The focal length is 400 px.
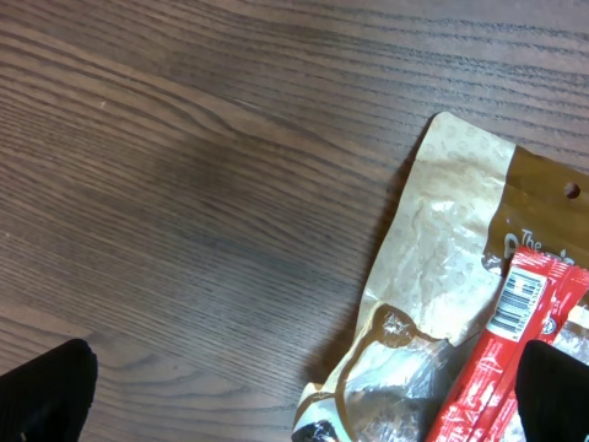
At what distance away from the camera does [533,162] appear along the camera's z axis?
19.4 cm

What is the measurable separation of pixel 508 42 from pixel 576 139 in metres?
0.058

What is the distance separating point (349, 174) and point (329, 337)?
96 millimetres

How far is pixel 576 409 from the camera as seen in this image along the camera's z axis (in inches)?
2.97

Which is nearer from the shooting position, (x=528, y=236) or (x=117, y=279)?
(x=528, y=236)

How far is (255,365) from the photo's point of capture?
24.5 cm

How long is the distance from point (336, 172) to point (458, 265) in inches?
2.96

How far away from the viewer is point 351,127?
0.201 meters

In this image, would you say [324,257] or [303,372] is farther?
[303,372]

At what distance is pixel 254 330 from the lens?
0.238 meters

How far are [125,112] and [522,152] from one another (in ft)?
0.668

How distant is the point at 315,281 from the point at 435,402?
90 millimetres

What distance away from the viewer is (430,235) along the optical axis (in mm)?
200

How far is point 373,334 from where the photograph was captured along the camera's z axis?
0.211 meters

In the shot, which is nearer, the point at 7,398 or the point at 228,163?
the point at 7,398

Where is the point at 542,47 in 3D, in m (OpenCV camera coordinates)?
(0.116, -0.081, 0.183)

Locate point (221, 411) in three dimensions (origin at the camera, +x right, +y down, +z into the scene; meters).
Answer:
(-0.047, 0.124, 0.257)

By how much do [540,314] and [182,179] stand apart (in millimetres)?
188

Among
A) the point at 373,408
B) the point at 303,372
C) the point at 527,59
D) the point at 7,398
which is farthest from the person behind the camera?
the point at 303,372

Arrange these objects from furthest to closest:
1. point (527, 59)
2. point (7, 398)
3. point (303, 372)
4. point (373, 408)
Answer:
1. point (303, 372)
2. point (373, 408)
3. point (527, 59)
4. point (7, 398)

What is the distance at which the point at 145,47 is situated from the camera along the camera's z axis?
201 millimetres

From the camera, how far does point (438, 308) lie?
0.195m

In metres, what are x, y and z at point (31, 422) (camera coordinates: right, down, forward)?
(-0.048, 0.037, 0.073)
